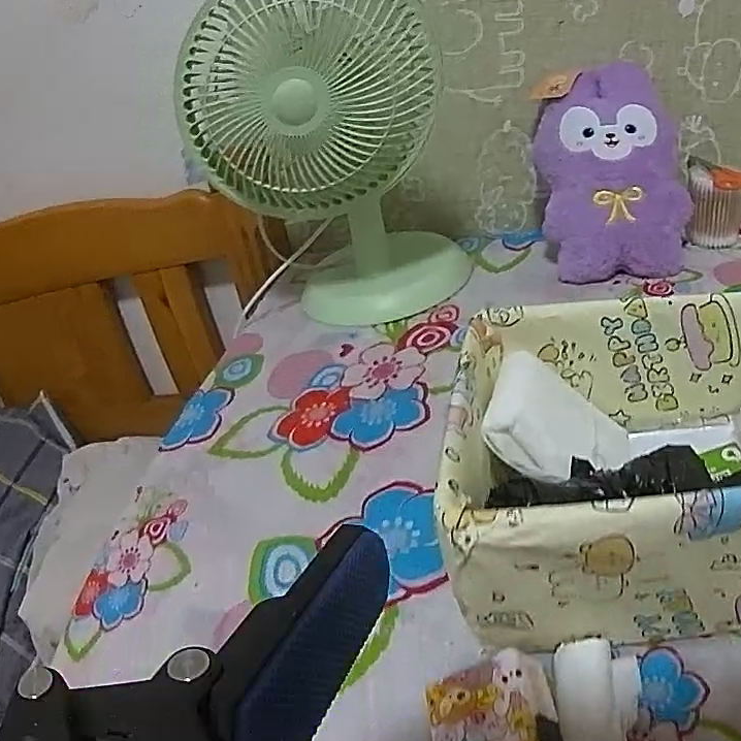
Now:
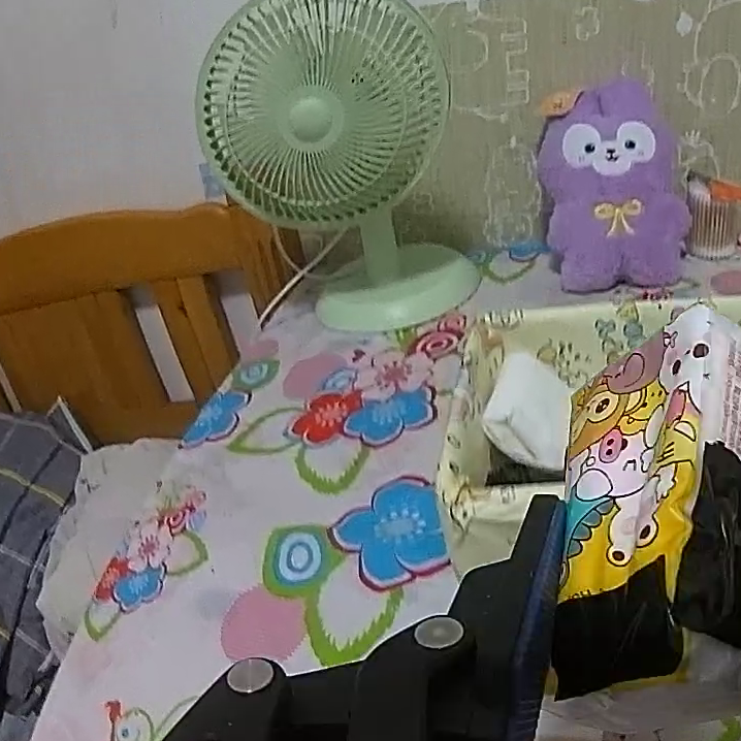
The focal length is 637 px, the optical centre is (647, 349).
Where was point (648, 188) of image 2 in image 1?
[649, 174]
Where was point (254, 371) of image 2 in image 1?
[237, 367]
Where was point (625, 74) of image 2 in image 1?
[624, 56]
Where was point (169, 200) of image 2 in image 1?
[149, 189]
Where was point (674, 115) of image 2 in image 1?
[675, 99]
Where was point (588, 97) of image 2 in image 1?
[586, 79]
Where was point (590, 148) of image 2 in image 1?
[589, 132]
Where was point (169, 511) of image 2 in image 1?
[149, 520]
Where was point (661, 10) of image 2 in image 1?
out of view
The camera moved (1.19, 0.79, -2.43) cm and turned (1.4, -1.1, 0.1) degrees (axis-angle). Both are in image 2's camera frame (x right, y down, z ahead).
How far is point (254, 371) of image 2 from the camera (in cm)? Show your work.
Same point in image 1: (237, 367)
Lens distortion: too large to triangulate
Estimated depth ≈ 49.2 cm
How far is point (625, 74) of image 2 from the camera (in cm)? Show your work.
Same point in image 1: (624, 56)
Lens distortion: too large to triangulate
Estimated depth ≈ 64.3 cm
